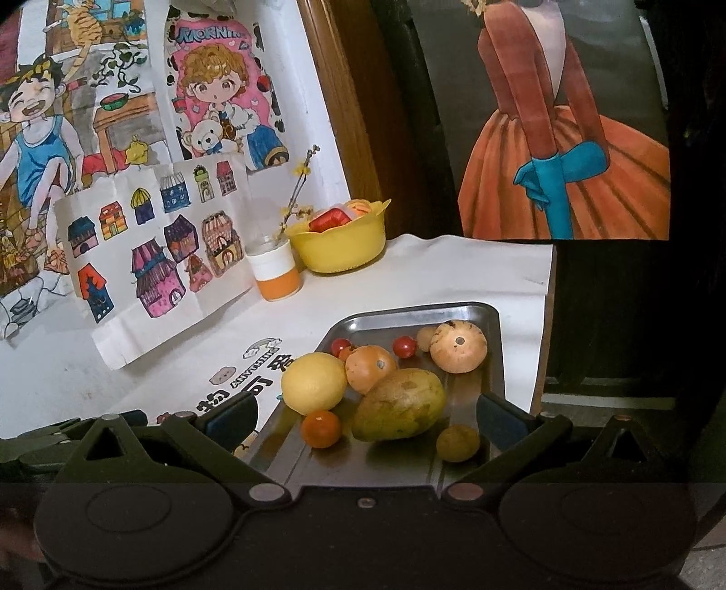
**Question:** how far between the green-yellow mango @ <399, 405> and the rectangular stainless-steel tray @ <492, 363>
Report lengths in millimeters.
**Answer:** Around 102 mm.

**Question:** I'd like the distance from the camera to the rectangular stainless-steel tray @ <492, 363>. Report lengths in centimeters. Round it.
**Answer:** Around 28 cm.

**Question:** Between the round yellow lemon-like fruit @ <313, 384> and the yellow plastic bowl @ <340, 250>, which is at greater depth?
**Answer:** The yellow plastic bowl.

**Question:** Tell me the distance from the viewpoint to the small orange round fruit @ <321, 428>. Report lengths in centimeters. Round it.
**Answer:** Around 26 cm.

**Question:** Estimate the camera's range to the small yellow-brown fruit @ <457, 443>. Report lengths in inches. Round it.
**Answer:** Around 8 in.

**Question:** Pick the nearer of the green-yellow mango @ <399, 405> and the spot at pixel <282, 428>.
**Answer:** The green-yellow mango @ <399, 405>.

